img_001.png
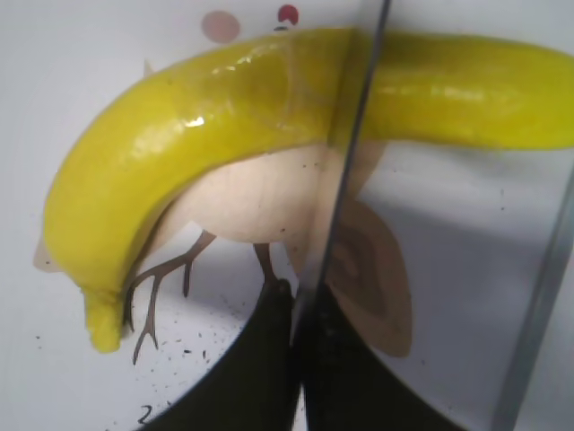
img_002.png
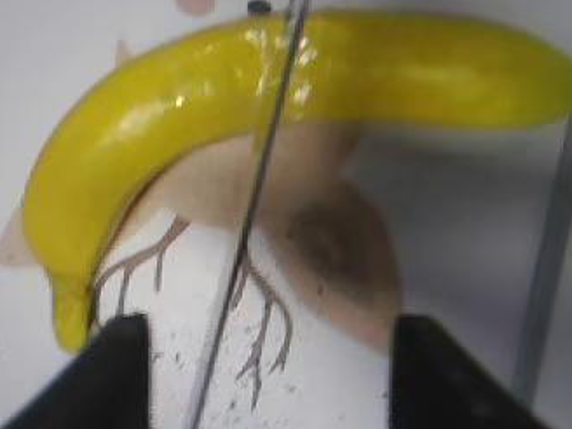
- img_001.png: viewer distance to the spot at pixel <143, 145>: 0.106 metres.
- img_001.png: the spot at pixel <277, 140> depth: 0.111 metres.
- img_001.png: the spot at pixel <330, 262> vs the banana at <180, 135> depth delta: 0.035 metres.
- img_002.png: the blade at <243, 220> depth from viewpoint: 0.287 metres.
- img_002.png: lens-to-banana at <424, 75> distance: 0.248 metres.
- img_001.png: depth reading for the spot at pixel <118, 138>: 0.106 metres.
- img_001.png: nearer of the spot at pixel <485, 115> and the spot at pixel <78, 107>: The spot at pixel <485, 115>.
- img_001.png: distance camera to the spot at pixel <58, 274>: 0.142 metres.
